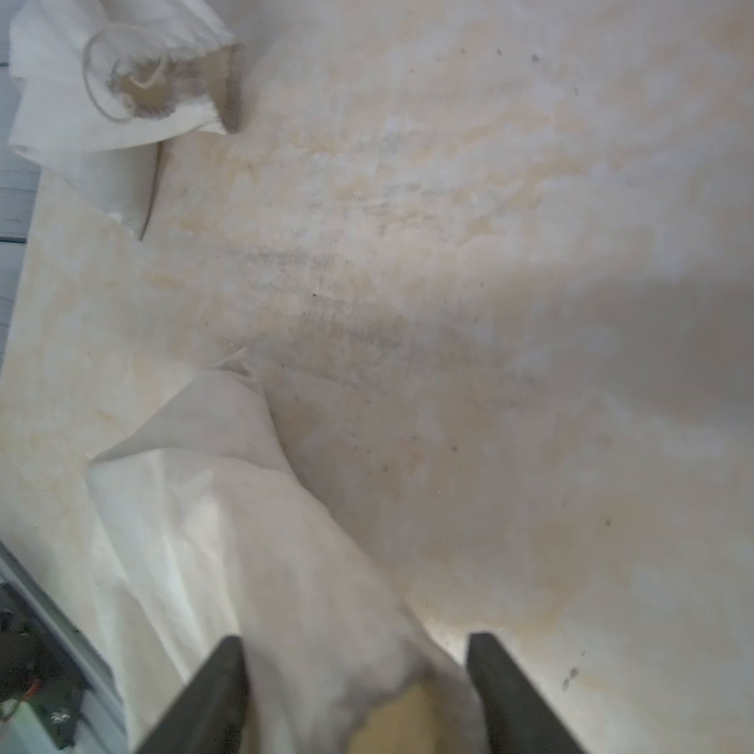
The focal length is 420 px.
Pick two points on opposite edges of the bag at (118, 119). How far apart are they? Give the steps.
Actual size ≈ 17.3 cm
Opposite edges: (14, 119), (237, 119)
Apparent size = 237 − 14 = 223 px
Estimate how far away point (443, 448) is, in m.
0.238
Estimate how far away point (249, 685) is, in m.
0.082
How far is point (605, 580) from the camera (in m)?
0.195
